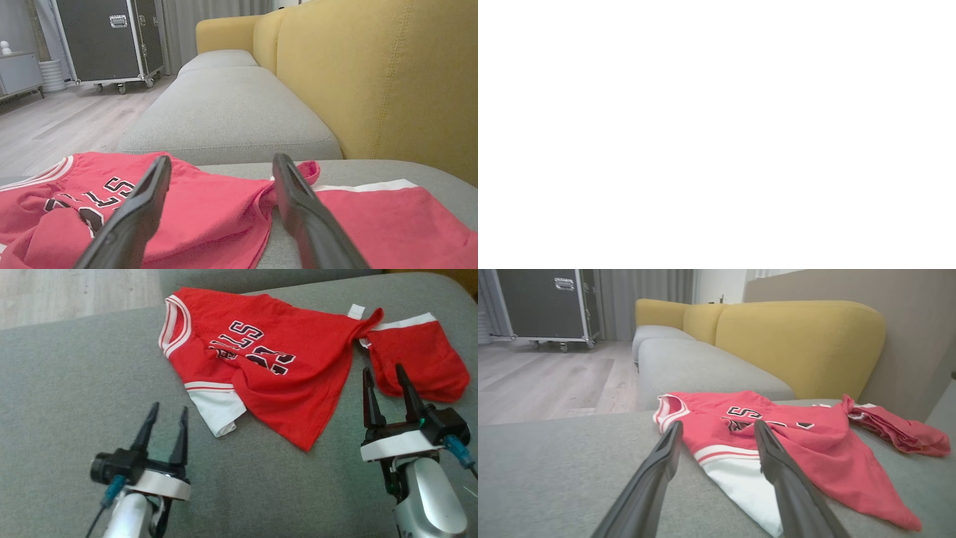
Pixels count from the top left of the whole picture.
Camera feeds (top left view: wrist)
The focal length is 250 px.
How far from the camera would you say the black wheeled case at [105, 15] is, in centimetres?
Around 221.6 cm
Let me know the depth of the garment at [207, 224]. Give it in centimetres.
Around 23.5 cm
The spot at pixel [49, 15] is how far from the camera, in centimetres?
Around 300.8 cm
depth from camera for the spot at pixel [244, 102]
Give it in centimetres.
Around 76.9 cm
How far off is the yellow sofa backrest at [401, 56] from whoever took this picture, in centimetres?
Around 48.0 cm
